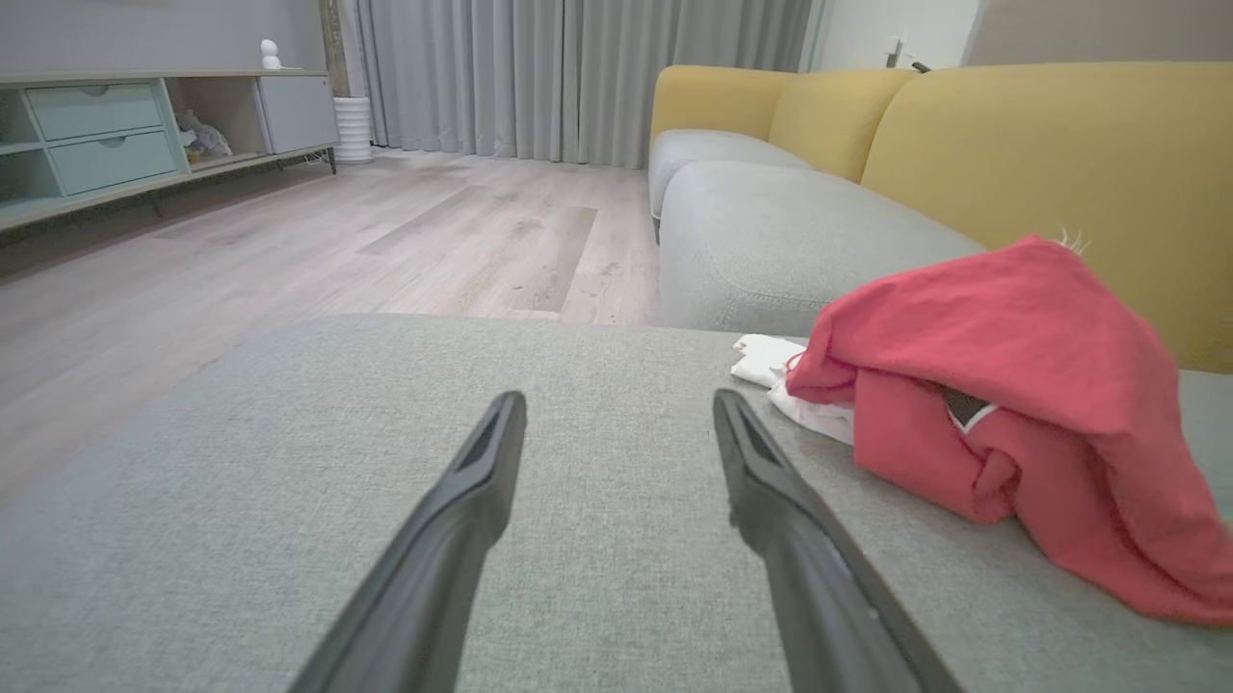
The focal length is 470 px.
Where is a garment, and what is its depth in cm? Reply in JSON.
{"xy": [1012, 403], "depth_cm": 18.1}
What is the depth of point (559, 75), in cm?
311.7
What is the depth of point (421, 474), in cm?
22.9
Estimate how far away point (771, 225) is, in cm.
76.4
